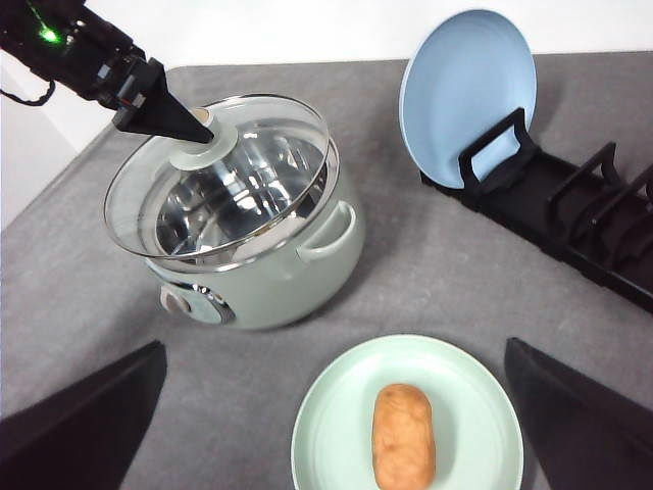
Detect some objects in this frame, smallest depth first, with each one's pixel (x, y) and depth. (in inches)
- brown bread roll: [403, 439]; 14.7 in
- light green plate: [476, 430]; 16.0 in
- black dish rack: [587, 217]; 19.6 in
- light green electric pot: [155, 170]; 20.5 in
- blue plate: [475, 68]; 21.5 in

